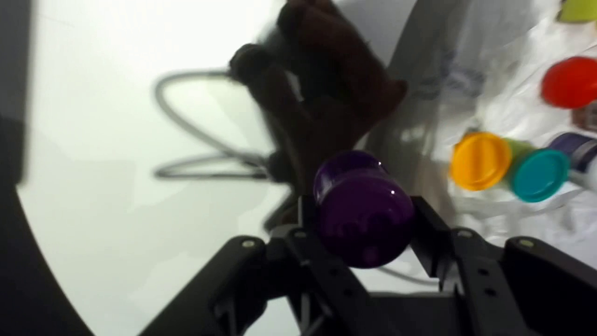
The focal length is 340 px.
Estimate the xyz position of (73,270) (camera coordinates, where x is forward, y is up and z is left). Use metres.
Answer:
(0.346, -0.102, 0.228)

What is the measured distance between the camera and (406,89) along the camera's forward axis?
0.287m

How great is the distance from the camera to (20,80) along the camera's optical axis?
0.900 feet

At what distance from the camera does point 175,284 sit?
36.9 cm

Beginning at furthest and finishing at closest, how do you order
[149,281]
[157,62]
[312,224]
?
[149,281] → [157,62] → [312,224]

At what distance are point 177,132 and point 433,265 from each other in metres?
0.248

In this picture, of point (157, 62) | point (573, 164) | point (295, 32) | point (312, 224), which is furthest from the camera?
point (573, 164)

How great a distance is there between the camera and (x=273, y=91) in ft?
0.830

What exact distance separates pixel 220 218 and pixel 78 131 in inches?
5.78

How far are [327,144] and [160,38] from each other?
0.525 ft

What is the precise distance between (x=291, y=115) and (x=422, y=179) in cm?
11.9

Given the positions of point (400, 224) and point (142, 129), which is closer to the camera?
point (400, 224)

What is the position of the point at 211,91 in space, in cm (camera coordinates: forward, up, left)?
(29.9, 6.9, 7.7)

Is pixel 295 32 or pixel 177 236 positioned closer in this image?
pixel 295 32

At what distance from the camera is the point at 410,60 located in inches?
12.10

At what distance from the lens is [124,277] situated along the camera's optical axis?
358 millimetres

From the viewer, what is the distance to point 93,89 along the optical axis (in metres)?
0.285

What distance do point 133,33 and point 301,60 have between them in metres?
0.137

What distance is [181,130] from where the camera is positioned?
308mm

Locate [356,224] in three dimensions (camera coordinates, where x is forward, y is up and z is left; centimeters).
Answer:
(14.9, -2.4, -2.4)

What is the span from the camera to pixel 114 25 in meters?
0.269

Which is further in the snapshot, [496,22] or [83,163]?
[83,163]

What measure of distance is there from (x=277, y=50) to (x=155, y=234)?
0.216 m
